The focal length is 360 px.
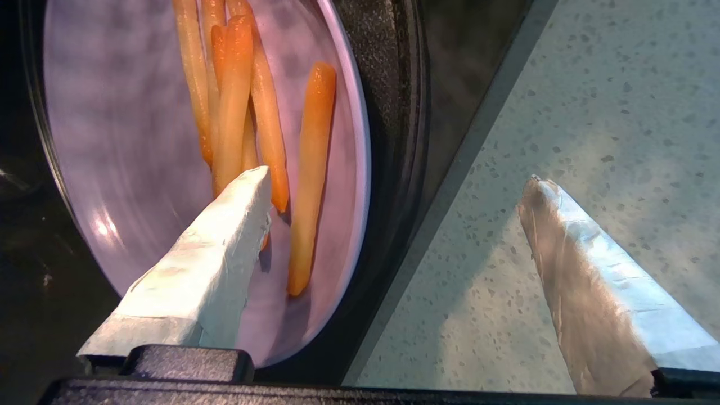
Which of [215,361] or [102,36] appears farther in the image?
[102,36]

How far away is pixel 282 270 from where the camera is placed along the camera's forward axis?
175mm

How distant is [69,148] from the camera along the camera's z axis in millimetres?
210

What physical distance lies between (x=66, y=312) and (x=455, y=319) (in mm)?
311

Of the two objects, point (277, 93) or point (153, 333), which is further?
point (277, 93)

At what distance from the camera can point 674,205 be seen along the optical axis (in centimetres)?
13.3

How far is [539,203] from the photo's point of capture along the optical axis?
110 millimetres

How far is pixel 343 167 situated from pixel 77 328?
0.287 meters

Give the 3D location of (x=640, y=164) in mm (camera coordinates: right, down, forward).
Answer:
(105, -15, 135)

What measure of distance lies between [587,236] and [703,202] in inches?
2.98

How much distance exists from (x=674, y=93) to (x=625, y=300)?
9.5 centimetres

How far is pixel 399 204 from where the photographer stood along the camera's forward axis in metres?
0.139

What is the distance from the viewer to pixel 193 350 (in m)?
0.062

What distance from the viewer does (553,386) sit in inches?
6.69

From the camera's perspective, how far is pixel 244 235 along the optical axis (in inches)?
3.89

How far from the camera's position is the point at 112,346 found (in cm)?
6.4

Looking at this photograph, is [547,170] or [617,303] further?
[547,170]

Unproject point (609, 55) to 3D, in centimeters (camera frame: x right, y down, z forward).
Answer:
(9.2, -5.5, 13.3)

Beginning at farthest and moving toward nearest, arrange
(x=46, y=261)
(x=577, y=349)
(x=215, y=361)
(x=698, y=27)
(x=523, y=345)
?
(x=46, y=261)
(x=523, y=345)
(x=698, y=27)
(x=577, y=349)
(x=215, y=361)

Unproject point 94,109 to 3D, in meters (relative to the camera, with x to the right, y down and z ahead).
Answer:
(-0.157, -0.055, 0.210)

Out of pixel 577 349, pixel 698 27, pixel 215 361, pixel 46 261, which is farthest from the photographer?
pixel 46 261
